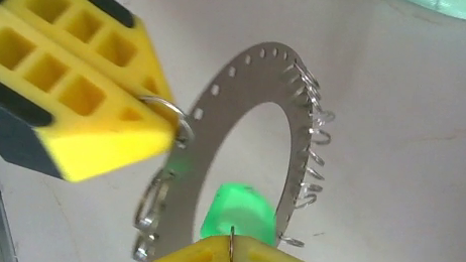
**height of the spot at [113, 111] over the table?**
211 mm

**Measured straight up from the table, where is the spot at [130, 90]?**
208 mm

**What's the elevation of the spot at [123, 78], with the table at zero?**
211 mm

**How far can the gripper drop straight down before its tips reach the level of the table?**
202 mm

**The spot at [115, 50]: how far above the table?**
210 mm

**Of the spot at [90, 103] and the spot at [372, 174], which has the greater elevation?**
the spot at [90, 103]

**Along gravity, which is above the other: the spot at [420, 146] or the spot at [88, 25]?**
the spot at [88, 25]

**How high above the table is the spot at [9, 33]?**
233 mm

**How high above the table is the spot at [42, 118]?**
222 mm

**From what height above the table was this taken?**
296 mm

